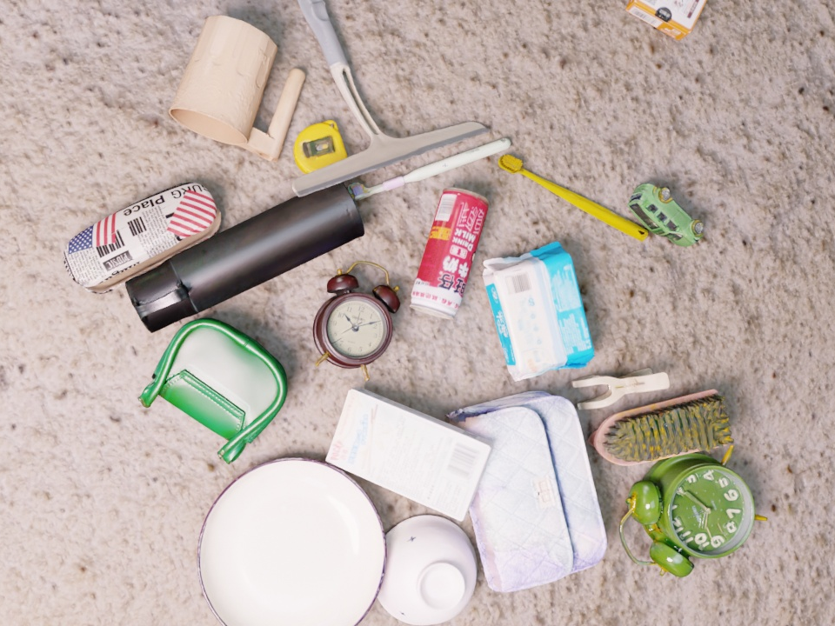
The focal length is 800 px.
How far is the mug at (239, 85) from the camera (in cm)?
82.5
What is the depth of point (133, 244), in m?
0.766
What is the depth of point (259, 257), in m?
0.776
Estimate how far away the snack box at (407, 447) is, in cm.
82.2
